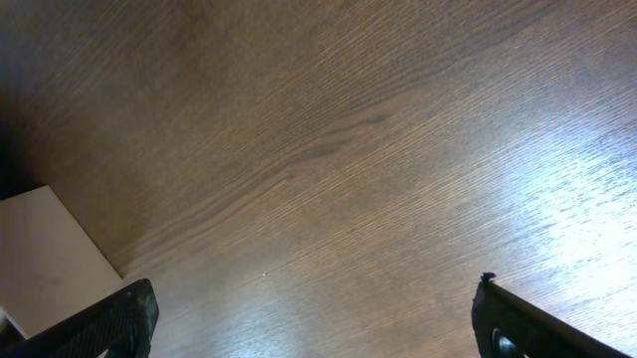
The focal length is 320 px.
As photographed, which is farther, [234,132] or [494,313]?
[234,132]

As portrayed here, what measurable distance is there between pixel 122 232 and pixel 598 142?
448 millimetres

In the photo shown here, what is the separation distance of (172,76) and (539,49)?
0.294 m

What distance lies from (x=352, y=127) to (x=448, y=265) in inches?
6.10

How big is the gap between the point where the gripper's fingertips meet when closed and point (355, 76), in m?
0.204

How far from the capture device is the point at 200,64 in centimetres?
27.7

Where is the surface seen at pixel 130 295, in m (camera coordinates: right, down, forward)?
(-0.047, 0.030, 0.082)

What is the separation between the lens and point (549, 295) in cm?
29.0

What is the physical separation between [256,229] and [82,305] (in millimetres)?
189

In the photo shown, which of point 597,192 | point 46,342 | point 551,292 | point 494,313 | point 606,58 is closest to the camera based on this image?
point 46,342

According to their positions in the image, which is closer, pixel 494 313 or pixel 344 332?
pixel 494 313

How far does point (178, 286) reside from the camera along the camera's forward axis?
36.1 cm

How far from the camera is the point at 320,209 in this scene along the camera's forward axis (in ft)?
0.988

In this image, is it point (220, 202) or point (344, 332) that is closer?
point (220, 202)

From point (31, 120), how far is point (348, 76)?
0.324 metres

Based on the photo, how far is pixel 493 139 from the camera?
257 millimetres

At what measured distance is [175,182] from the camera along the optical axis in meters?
0.319

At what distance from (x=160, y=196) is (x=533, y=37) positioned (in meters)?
0.350

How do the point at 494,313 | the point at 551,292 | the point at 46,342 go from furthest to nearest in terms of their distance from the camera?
the point at 551,292
the point at 494,313
the point at 46,342

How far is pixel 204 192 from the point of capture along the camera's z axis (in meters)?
0.317

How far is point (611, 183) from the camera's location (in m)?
0.252

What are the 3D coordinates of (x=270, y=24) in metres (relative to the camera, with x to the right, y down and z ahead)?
(-0.036, -0.123, 0.257)

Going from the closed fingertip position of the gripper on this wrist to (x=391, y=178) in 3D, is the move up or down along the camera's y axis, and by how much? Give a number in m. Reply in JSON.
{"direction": "up", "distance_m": 0.034}

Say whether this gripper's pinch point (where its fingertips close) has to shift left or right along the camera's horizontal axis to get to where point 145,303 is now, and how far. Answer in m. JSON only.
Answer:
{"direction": "left", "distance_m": 0.047}

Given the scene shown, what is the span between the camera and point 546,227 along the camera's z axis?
10.69 inches

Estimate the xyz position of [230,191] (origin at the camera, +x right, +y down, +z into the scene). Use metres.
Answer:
(-0.082, 0.013, 0.311)

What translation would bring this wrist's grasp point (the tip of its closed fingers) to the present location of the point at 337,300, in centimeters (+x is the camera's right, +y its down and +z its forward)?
(2.3, 9.1, 23.6)
